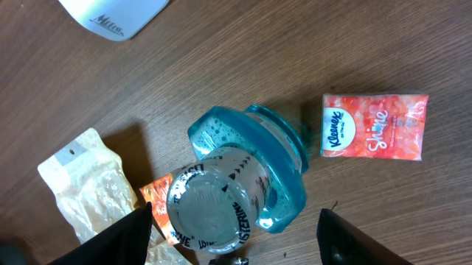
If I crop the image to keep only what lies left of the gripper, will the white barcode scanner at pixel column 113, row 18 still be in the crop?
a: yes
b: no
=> a: yes
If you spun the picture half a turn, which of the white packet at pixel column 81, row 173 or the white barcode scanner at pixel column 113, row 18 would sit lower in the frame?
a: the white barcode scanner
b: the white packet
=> a: the white barcode scanner
